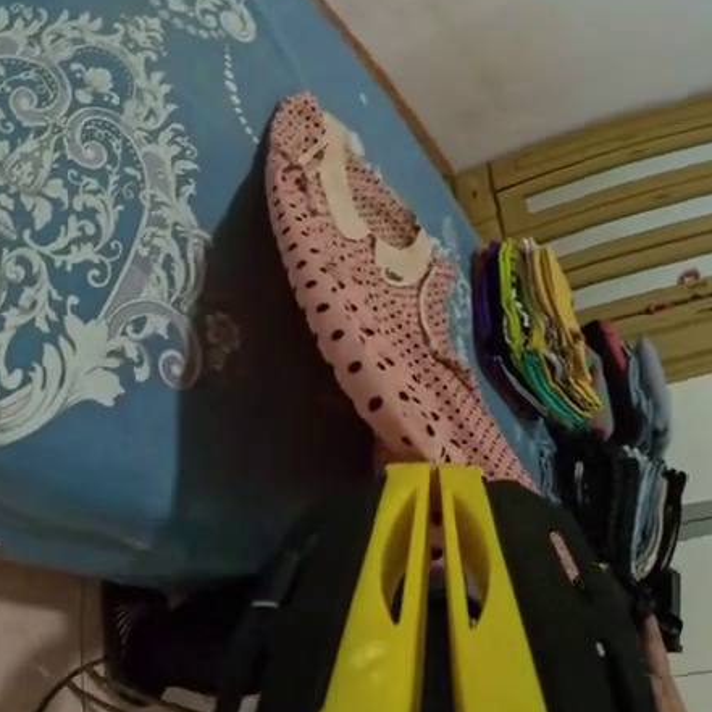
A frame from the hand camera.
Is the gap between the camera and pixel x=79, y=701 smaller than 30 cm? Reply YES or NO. NO
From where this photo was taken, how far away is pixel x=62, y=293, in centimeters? 34.3 cm
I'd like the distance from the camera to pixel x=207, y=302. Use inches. 18.6 in
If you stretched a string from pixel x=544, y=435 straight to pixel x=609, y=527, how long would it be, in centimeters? 40.2 cm
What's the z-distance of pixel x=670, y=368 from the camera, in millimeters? 1836 mm
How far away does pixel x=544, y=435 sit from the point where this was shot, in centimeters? 145.3 cm
